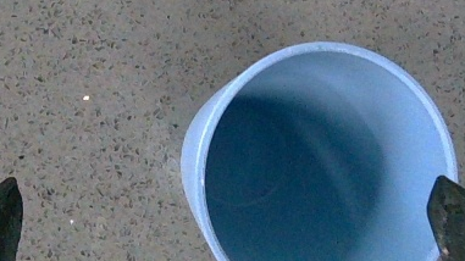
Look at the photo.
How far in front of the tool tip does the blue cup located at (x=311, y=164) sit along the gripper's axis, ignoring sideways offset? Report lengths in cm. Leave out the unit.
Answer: 10
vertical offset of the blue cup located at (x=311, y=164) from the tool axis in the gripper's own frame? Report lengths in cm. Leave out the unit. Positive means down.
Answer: 7
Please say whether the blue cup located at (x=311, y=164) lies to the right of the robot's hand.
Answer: Yes
